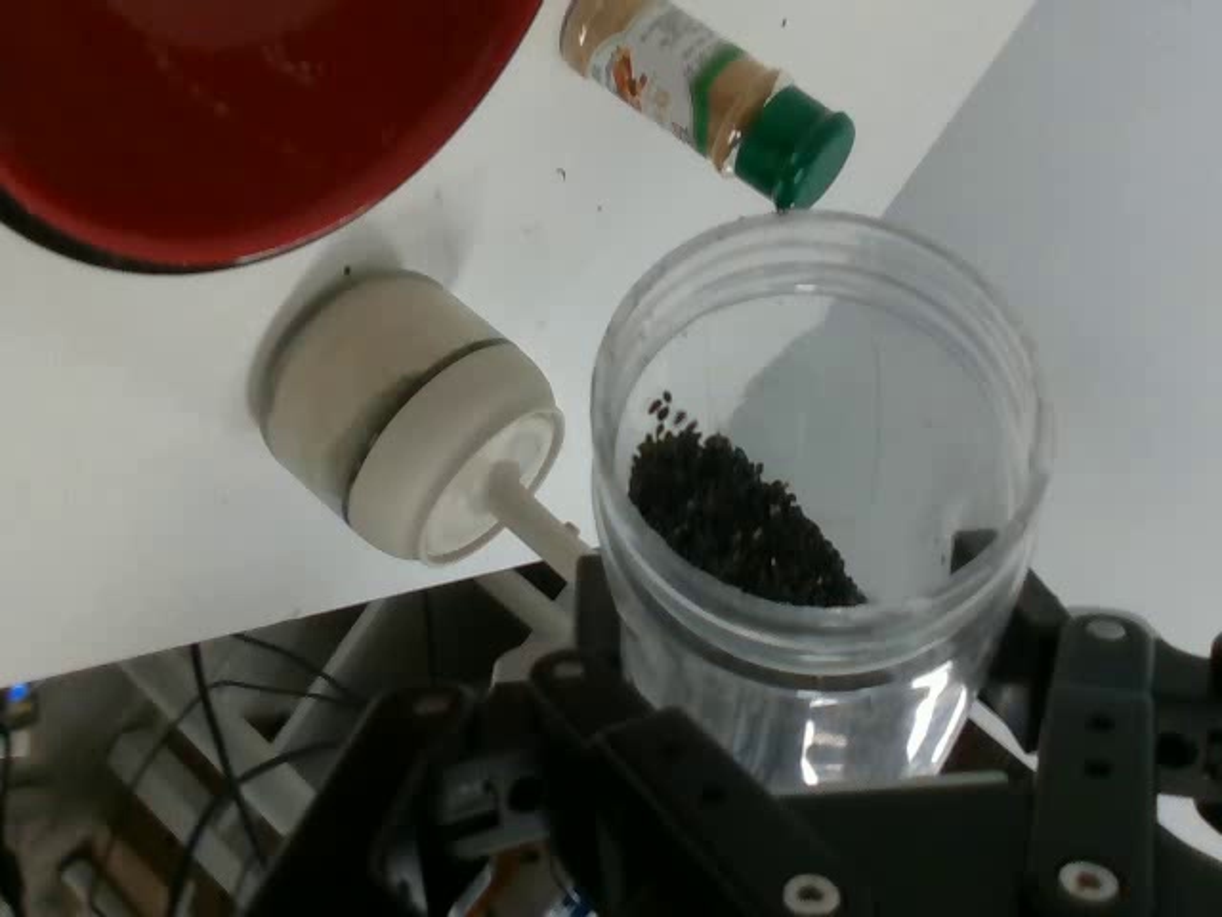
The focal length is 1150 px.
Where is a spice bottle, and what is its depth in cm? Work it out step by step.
Pixel: (736, 109)
Opposite edges: (675, 135), (734, 44)
Apparent size = √((734 − 675)² + (135 − 44)²) = 108 px
Physical size ≈ 3.4 cm
Distance = focal length × physical size ÷ apparent size = 1150 × 3.4 ÷ 108 = 36.2 cm
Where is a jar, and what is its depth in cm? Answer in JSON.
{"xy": [854, 358], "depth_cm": 18.7}
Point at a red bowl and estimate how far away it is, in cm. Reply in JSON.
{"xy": [180, 132], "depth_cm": 24.4}
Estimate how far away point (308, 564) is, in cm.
49.4
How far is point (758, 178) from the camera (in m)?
0.369
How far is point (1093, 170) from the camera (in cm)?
102.7
